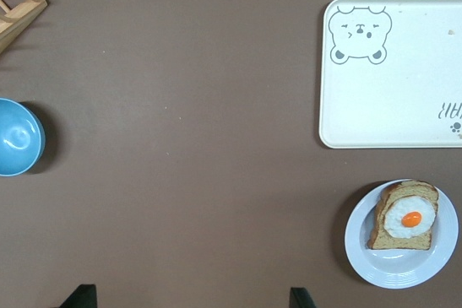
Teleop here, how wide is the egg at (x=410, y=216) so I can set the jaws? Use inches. 3.6 inches
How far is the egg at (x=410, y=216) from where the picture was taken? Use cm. 59.9 centimetres
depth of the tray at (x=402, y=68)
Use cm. 60.4 centimetres
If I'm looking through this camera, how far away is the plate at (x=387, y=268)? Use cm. 64.8 centimetres
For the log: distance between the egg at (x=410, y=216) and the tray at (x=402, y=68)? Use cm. 27.5 centimetres
